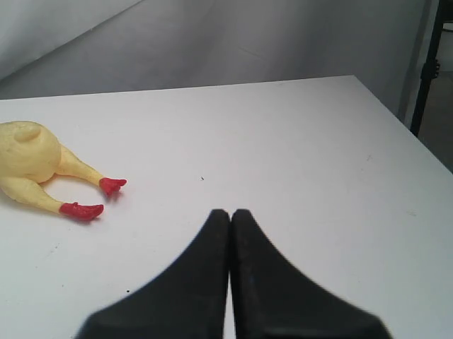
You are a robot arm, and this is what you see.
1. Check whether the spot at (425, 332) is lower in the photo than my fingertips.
Yes.
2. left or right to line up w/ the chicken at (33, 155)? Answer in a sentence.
The answer is left.
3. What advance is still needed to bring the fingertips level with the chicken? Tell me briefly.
Approximately 11.0 in.
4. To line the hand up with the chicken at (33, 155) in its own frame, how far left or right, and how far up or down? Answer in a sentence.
It's 8.6 in left and 2.7 in down.
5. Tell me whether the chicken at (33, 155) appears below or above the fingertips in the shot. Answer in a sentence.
In the shot, the chicken at (33, 155) is above the fingertips.
